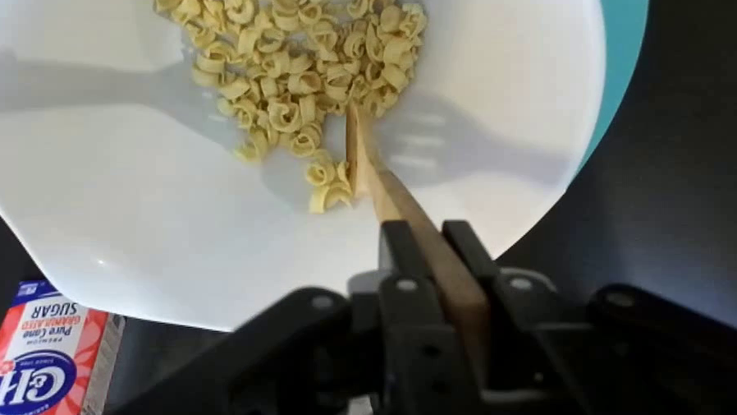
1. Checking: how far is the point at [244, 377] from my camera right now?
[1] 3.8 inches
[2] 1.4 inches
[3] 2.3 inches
1
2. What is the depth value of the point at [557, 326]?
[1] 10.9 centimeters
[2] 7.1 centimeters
1
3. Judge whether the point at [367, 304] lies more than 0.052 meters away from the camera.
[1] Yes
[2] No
1
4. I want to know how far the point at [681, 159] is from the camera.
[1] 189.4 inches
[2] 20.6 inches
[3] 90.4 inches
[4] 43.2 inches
2
